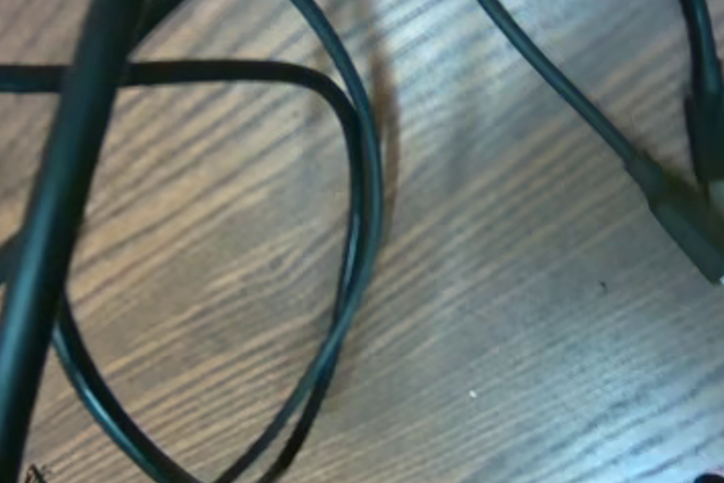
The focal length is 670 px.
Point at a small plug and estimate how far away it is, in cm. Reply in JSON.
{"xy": [706, 236], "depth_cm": 16.9}
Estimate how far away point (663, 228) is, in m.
0.18
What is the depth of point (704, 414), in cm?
19.0
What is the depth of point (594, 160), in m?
0.18
